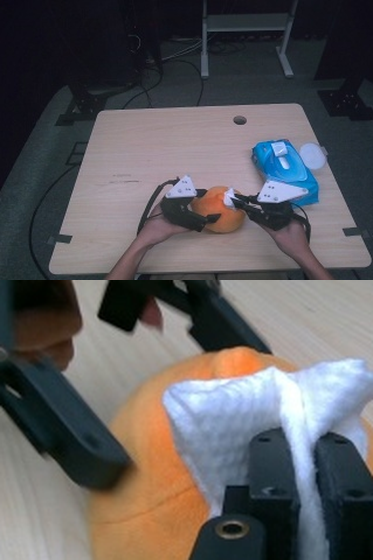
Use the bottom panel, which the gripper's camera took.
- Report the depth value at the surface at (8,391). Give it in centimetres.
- That's 12.7 centimetres.
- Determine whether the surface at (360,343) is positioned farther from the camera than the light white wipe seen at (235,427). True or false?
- True.
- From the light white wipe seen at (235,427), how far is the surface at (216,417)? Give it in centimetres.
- 0.6 centimetres
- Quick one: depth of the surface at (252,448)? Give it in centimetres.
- I'd say 9.3 centimetres.
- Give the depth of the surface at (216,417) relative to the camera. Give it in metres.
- Its depth is about 0.101 metres.
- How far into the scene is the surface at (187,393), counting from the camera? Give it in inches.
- It's about 4.1 inches away.
